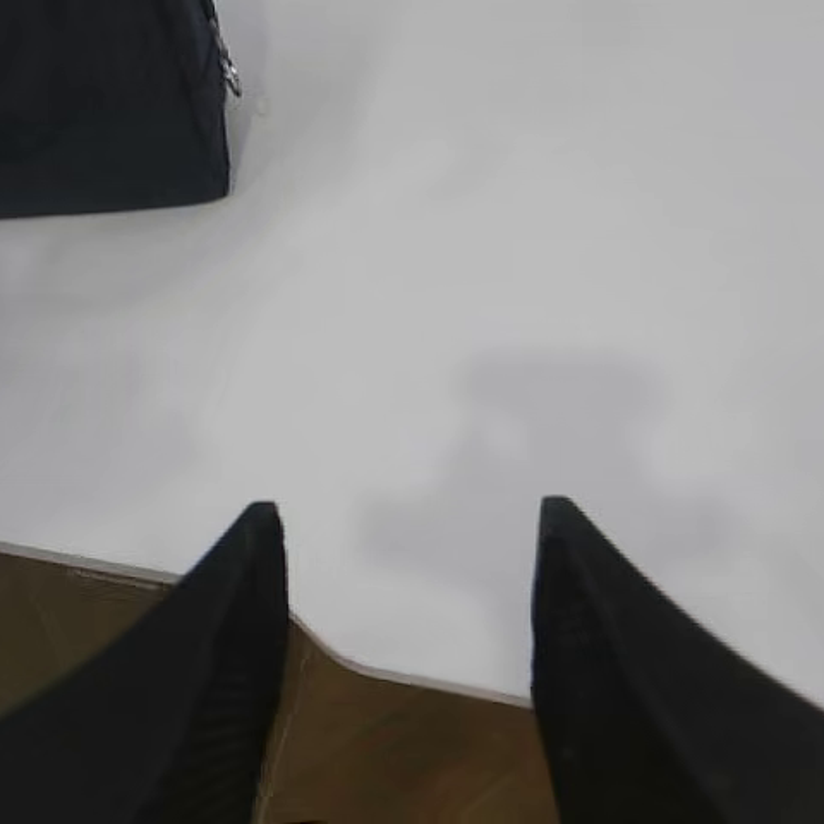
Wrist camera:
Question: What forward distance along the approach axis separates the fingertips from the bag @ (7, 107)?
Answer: 0.385 meters

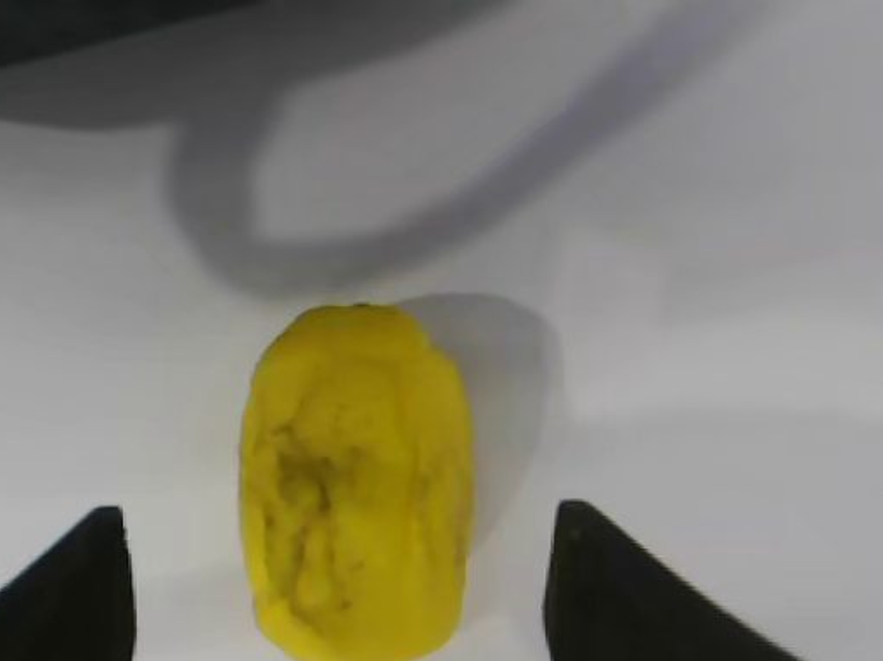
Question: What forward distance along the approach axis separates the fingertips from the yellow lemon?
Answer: 0.027 meters

